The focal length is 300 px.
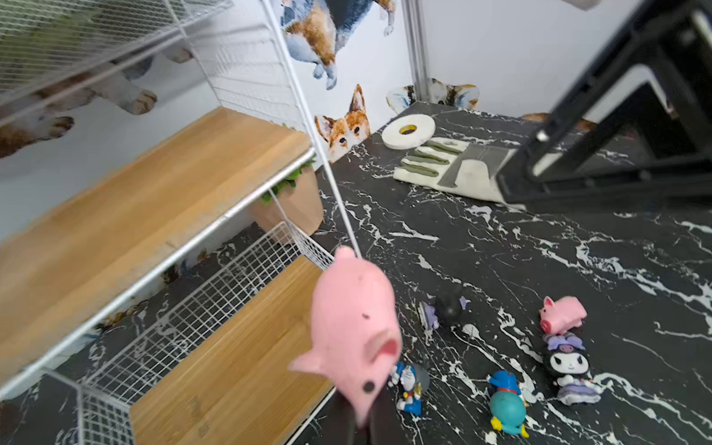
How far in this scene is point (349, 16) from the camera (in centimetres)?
62.7

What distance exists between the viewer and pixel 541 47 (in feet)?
1.80

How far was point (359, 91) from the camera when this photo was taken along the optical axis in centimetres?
70.2

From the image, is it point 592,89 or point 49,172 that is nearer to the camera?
point 592,89

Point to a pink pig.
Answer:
(351,330)

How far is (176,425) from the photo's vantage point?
357 millimetres

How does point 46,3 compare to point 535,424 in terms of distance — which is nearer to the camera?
point 535,424

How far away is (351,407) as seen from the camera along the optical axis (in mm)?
79

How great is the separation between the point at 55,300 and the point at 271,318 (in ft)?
0.89

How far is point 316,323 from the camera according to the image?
0.328 ft

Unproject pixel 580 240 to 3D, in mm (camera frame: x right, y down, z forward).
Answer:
(292, 22, 382)

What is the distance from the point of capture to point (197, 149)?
0.882ft

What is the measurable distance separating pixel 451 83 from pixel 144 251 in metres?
0.75

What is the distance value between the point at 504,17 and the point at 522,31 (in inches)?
1.69

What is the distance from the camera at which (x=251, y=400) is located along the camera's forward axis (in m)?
0.35

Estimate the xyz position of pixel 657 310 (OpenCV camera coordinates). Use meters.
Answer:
(0.313, 0.085, 0.303)

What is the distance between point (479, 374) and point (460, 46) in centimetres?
64.1

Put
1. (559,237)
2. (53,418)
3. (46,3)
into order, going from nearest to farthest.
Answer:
1. (46,3)
2. (559,237)
3. (53,418)
